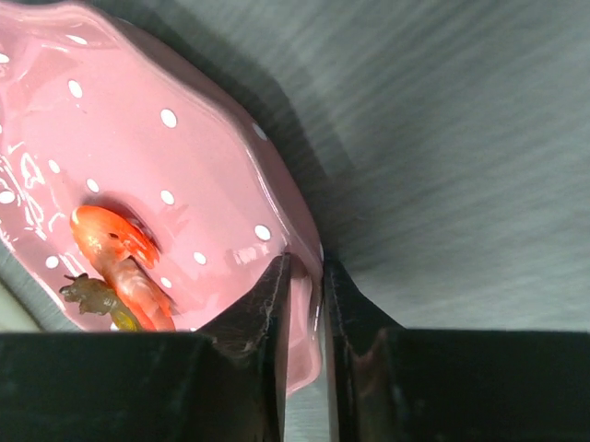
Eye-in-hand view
**Question:** From the camera's viewpoint, is the point at column 344, row 19 closer in than the point at column 301, row 180?
Options: No | Yes
**Answer:** Yes

**Question:** Is the point at column 506, row 150 nearer than 20 cm to the camera or not?
Options: Yes | No
**Answer:** Yes

**Question:** Estimate the camera's range to the point at column 99, row 143.
Options: 16.4 cm | 39.8 cm | 10.5 cm | 25.6 cm
**Answer:** 16.4 cm

**Question:** Looking at this photo, is the point at column 512, row 219 or the point at column 360, row 334 farther from where the picture was taken?
Options: the point at column 360, row 334 | the point at column 512, row 219
**Answer:** the point at column 512, row 219

**Question:** is the point at column 22, row 371 further away than 6.7 cm from cam
Options: Yes | No
**Answer:** No

